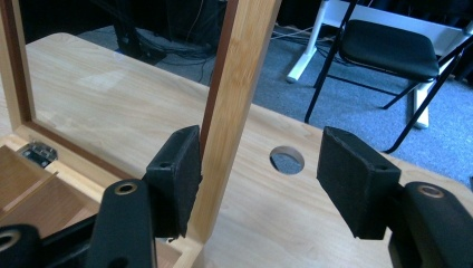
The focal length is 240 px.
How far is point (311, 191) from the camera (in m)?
0.309
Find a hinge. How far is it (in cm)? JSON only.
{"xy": [37, 151], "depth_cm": 23.1}
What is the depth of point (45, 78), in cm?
41.2
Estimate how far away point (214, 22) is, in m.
1.400
